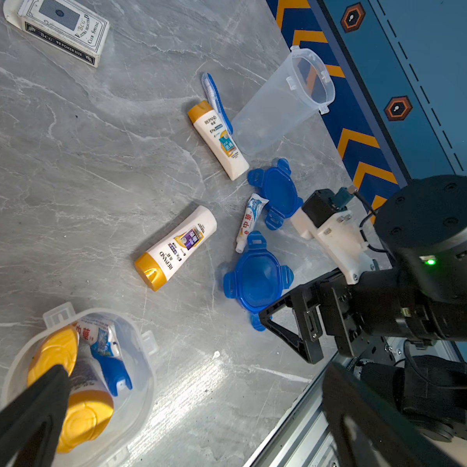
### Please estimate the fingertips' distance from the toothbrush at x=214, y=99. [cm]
41.3 centimeters.

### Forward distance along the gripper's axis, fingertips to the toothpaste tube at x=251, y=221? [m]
0.298 meters.

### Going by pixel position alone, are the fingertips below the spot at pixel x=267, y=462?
No.

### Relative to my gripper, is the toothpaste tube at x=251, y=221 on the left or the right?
Right.

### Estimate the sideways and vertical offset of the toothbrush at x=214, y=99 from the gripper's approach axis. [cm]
2.8 centimeters right and 7.3 centimeters up.

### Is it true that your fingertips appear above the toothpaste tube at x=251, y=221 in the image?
No.

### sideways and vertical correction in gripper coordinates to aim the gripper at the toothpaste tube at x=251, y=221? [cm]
8.2 centimeters right and 8.1 centimeters down.

